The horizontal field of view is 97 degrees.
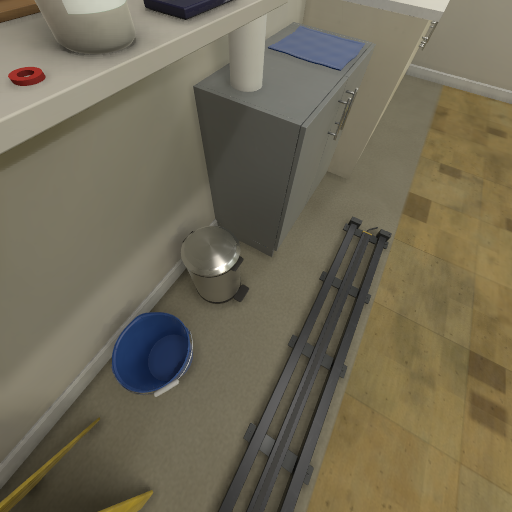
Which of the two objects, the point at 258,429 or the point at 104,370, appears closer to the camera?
the point at 258,429

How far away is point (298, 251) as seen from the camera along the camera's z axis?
1.401 meters

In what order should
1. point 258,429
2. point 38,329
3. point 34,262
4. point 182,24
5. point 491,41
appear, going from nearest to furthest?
point 182,24, point 34,262, point 38,329, point 258,429, point 491,41

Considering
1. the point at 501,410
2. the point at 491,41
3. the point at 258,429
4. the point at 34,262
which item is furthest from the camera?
the point at 491,41

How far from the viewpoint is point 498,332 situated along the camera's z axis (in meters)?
1.207

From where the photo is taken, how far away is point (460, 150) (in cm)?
200.8

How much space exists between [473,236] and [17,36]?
2.149 m

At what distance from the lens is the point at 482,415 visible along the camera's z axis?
1.015 metres

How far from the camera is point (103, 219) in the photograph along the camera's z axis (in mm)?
703

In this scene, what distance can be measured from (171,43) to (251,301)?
1087 mm

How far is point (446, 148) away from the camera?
2.013 metres

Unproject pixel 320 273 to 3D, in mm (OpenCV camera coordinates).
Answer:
(379, 103, 1332)

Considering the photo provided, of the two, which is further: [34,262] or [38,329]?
[38,329]

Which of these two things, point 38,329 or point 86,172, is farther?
point 38,329

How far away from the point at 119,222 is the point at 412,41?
1512 millimetres

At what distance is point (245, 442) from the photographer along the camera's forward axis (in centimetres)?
92.8

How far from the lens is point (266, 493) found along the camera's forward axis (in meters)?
0.837

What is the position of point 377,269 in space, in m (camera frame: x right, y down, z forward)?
(0.730, 0.081, 1.364)

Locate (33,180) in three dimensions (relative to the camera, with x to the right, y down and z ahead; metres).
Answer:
(-0.493, -0.167, 0.503)

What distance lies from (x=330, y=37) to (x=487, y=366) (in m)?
1.736

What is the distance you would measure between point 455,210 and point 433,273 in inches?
24.88

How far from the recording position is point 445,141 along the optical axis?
2066 mm

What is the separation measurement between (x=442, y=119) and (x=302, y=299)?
247.2cm
